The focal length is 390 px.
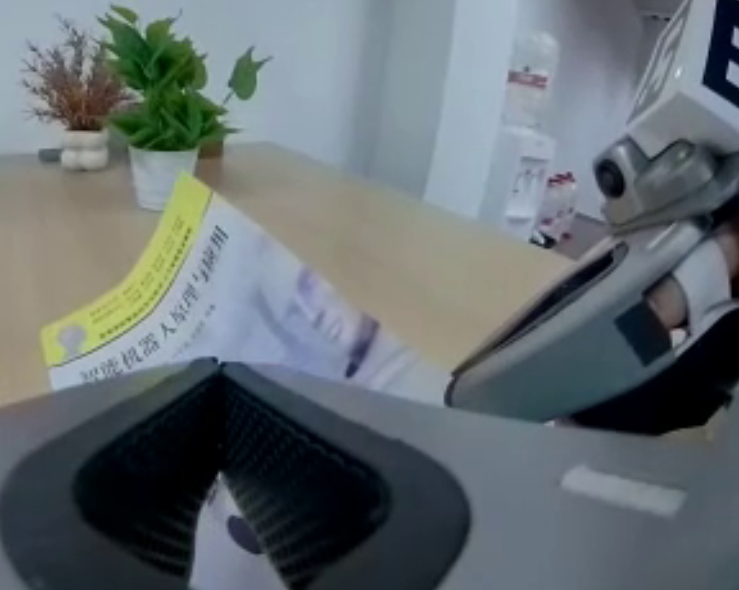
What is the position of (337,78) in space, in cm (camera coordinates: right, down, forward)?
(-6.7, -70.3, 116.5)

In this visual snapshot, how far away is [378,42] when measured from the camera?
122.9 centimetres

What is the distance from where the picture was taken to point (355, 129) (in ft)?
4.390

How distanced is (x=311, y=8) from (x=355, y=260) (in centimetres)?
92.1

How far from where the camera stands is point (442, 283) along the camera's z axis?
20.07 inches

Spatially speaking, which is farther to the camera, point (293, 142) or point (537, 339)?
point (293, 142)

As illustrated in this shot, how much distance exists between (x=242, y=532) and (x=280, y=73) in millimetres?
1123

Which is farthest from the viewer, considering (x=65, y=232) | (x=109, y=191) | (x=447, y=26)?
(x=447, y=26)

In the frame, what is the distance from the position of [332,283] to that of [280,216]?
0.634ft

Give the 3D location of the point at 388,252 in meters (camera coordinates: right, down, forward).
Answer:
(0.027, -0.057, 0.553)

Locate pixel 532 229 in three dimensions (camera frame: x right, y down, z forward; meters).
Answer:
(0.895, -0.316, 2.207)

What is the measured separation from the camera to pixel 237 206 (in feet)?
1.916

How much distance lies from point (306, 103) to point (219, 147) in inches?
17.49

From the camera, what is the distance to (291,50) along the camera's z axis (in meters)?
0.979

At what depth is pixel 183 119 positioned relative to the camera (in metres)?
0.437

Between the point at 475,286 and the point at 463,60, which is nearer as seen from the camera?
the point at 475,286

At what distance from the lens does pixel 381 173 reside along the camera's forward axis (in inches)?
58.50

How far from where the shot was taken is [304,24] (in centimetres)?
96.7

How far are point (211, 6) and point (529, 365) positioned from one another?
103.3cm

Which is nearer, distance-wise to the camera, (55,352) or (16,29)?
(55,352)

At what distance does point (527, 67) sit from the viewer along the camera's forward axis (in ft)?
5.851

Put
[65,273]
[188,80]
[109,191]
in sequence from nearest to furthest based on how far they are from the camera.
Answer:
[65,273] → [188,80] → [109,191]
